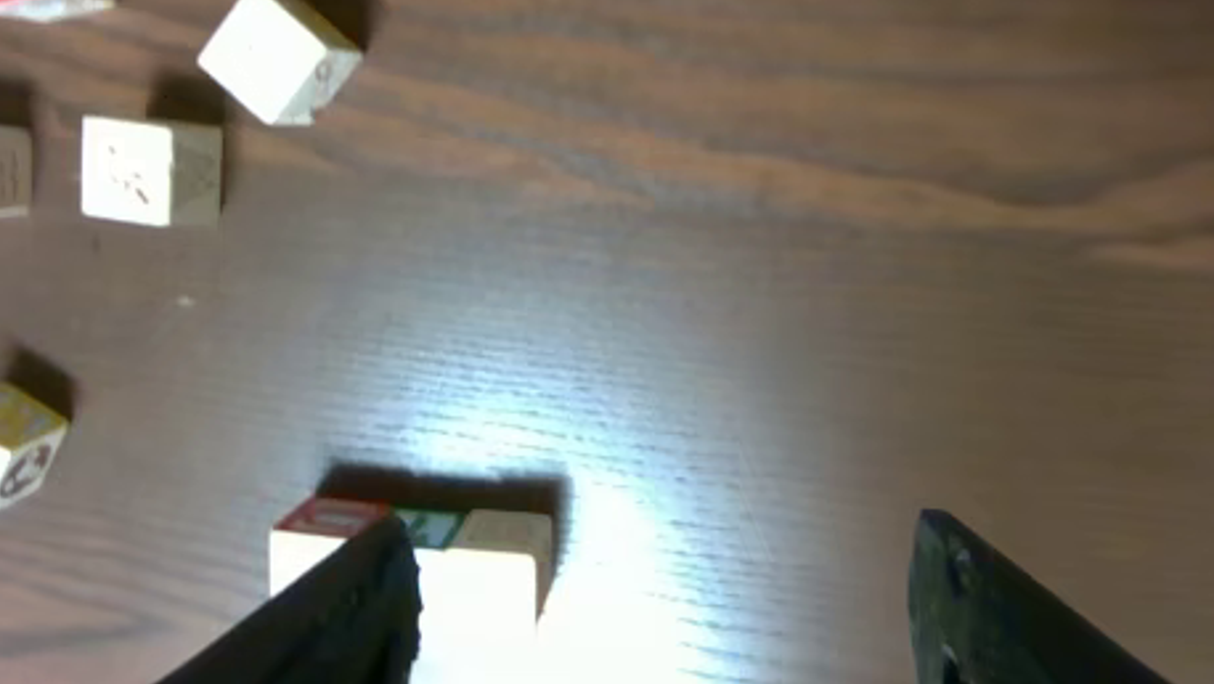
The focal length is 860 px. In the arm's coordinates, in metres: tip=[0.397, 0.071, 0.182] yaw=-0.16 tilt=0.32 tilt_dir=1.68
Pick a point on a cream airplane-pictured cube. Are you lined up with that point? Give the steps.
Cream airplane-pictured cube: pixel (152, 157)
Where the gripper would land: (699, 309)
Offset right in the image ≈ -0.168 m
Offset up in the image ≈ 0.048 m
Image right, in the arm's axes = (cos(yaw), sin(yaw)) = (cos(-0.16), sin(-0.16)) = (0.987, -0.159)
Image up, in the arm's axes = (-sin(yaw), cos(yaw)) = (0.159, 0.987)
Move = offset right × image right + offset up × image up = -0.168 × (0.987, -0.159) + 0.048 × (0.159, 0.987) = (-0.158, 0.074) m
Target = tip + move = (0.397, 0.071) + (-0.158, 0.074) = (0.239, 0.145) m
Distance to move = √((-0.158)² + 0.074²) = 0.174 m
Lined up (within 0.02 m)? 0.174 ≥ 0.02, so no
